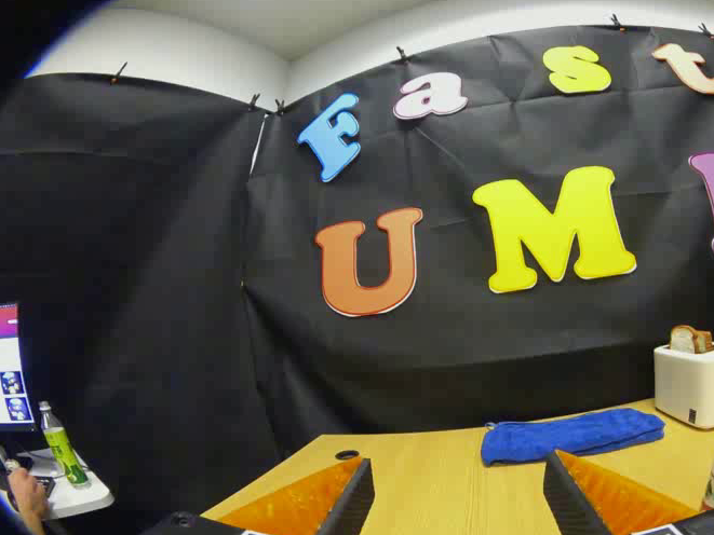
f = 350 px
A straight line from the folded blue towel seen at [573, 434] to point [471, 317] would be 366mm long.
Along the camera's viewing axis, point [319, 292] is 941mm out.
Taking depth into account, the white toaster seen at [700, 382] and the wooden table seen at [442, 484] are 478mm apart.
